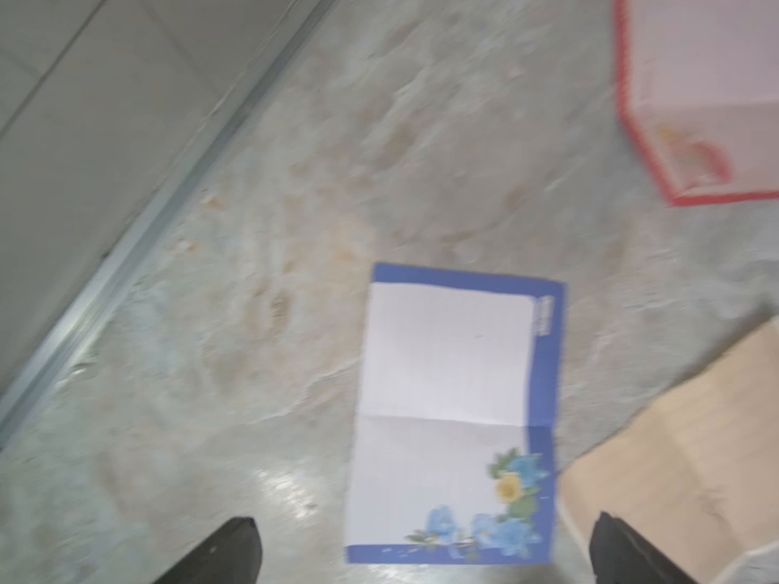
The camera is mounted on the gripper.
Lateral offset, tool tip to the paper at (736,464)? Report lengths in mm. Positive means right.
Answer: +205
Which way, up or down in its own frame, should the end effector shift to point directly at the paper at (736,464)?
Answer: down
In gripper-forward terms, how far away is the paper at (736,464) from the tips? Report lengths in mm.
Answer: 111
